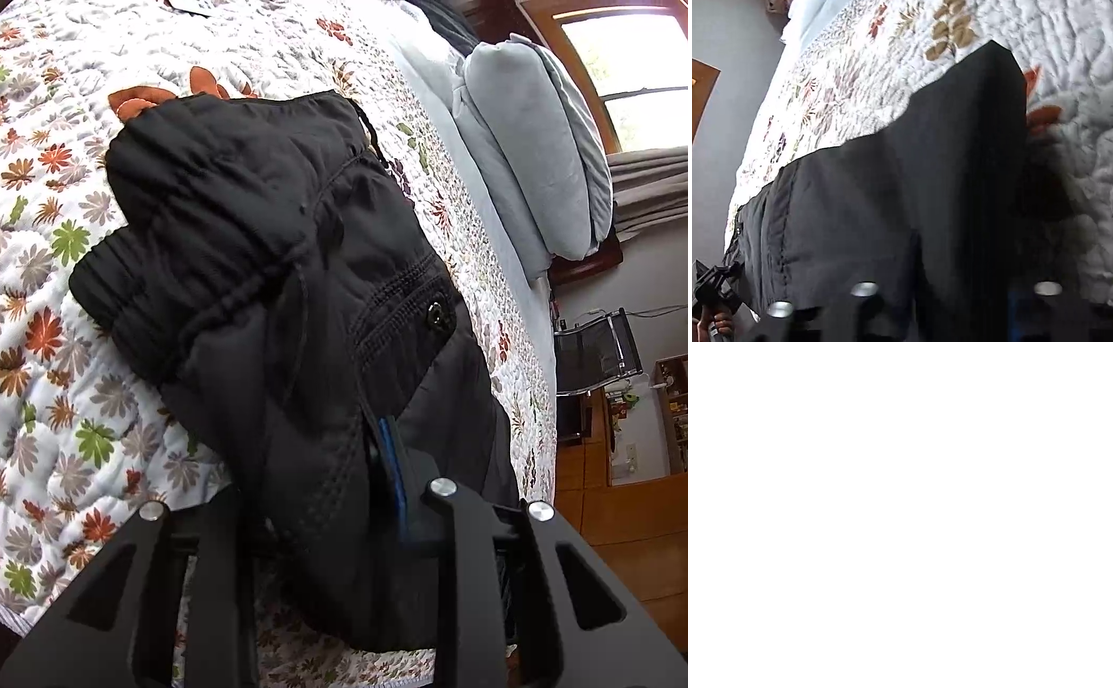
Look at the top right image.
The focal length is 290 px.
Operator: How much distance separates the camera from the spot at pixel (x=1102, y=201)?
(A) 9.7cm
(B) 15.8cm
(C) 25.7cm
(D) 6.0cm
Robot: A
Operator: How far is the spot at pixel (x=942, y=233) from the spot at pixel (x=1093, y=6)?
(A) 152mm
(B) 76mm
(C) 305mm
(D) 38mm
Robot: A
